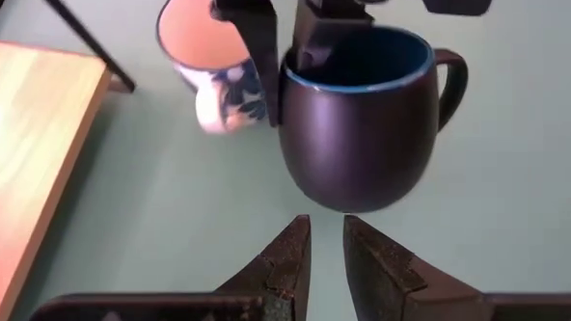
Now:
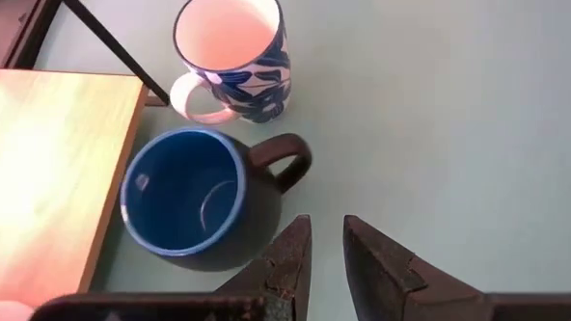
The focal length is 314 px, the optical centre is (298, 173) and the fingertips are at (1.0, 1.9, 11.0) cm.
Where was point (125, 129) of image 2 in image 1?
[82, 113]
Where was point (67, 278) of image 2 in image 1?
out of view
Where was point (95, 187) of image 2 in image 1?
[42, 170]
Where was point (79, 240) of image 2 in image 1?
[18, 227]
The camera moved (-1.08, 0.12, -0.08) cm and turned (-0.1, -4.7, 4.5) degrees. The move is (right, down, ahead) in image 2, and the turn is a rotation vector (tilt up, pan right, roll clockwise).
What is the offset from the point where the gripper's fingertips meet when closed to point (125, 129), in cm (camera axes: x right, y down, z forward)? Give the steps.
Same point in image 1: (82, 113)
Lens distortion: small, but the point shifts too little to triangulate reliably
Depth by eye: about 29.3 cm
Right of the camera: about -16.3 cm
Down from the camera: about -4.2 cm
From the fingertips = (right, down, depth) - fingertips = (-16.3, -4.2, 29.3) - (1.0, 1.9, 11.0) = (-17.3, -6.1, 18.3) cm
If I closed now, would that point be between the fingertips? no
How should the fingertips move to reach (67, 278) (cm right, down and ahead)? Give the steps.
Same point in image 1: out of view, so can't triangulate
Depth by eye: about 25.8 cm
Right of the camera: about -19.4 cm
Down from the camera: about 8.7 cm
From the fingertips = (right, down, depth) - fingertips = (-19.4, 8.7, 25.8) - (1.0, 1.9, 11.0) = (-20.4, 6.8, 14.8) cm
If I closed now, would that point be between the fingertips? no
